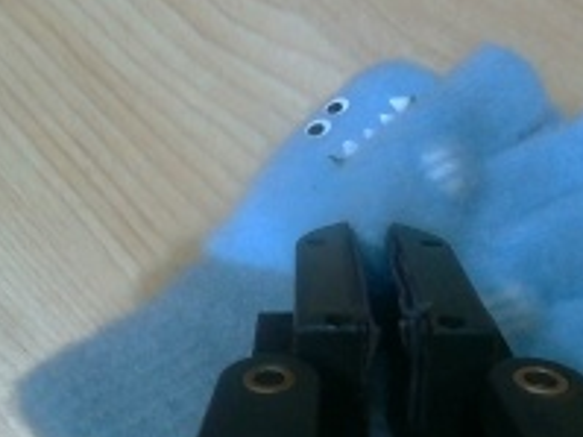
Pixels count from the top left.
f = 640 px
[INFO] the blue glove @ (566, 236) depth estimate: 10.2 cm
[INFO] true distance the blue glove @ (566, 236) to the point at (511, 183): 1.6 cm
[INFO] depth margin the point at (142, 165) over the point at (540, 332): 6.8 cm
